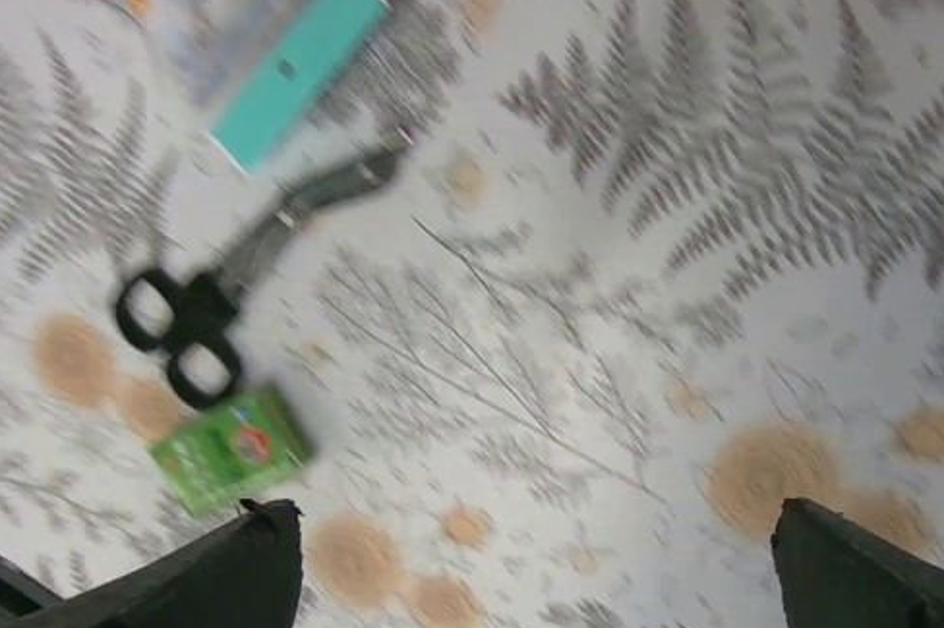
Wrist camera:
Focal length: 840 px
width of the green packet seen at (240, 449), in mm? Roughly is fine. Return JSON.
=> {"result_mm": 36}
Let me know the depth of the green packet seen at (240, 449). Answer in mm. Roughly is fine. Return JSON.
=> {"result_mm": 326}
